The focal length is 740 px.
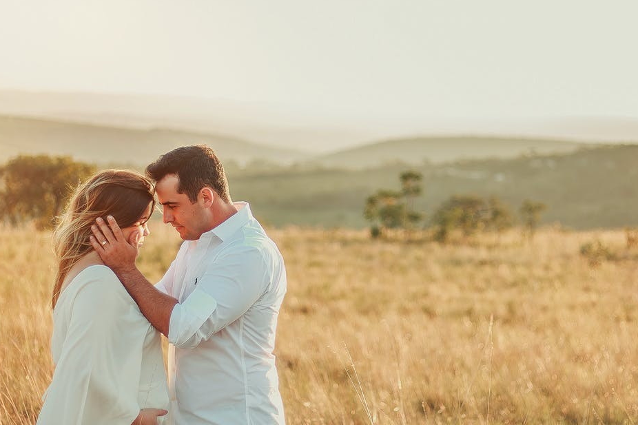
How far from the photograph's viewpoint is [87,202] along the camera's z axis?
9.45 feet

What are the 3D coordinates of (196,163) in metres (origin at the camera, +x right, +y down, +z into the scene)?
(-0.50, -0.20, 3.02)

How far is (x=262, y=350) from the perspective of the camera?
3.04 metres

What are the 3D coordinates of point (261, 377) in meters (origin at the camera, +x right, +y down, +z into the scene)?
(-0.23, 0.67, 3.02)

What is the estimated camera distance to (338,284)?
50.5 feet

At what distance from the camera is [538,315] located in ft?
38.3

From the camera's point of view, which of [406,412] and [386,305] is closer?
[406,412]

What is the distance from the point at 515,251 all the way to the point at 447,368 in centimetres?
1558

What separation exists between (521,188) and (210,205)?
77.9 m

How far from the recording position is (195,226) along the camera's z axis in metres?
3.06

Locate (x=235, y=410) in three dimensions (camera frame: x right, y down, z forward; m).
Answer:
(-0.33, 0.78, 2.94)

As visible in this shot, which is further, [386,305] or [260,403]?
[386,305]

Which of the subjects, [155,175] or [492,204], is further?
[492,204]

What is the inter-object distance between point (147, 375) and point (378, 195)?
26841mm

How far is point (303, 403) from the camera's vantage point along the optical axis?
572cm

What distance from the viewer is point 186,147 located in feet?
9.74

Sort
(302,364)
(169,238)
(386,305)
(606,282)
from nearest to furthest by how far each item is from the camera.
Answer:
(302,364)
(386,305)
(606,282)
(169,238)

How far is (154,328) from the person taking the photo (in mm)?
2883

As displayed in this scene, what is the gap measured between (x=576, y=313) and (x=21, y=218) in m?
20.9

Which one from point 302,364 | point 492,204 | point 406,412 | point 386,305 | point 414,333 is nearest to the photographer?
point 406,412

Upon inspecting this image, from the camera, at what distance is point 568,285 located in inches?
606

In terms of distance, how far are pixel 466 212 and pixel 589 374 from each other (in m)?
20.8

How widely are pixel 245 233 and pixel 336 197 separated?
71054 mm
